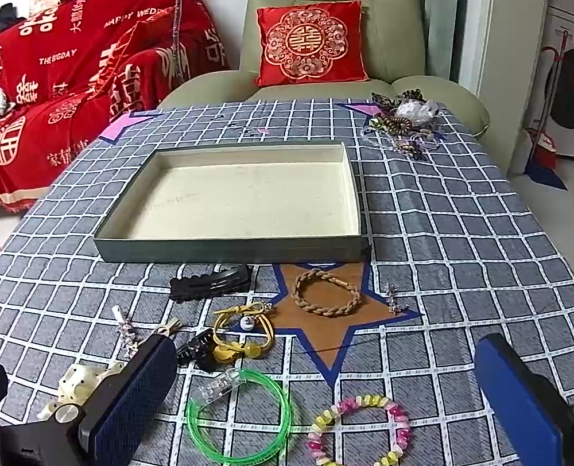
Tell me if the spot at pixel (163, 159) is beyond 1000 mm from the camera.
No.
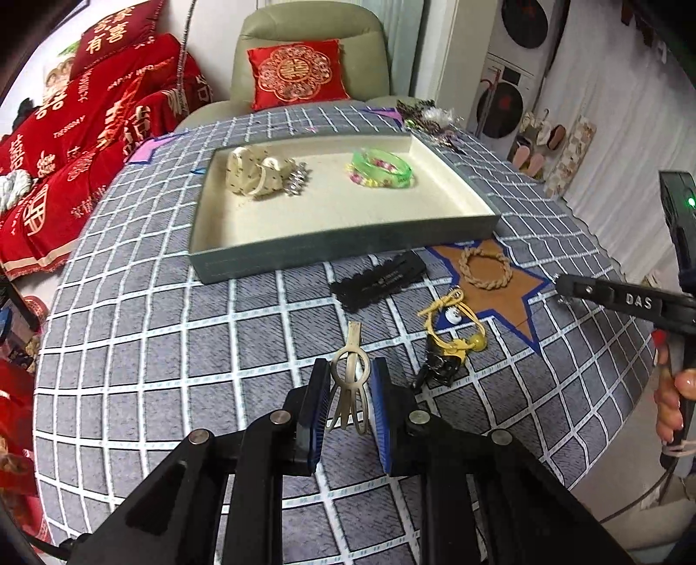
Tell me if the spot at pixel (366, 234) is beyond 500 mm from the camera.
No.
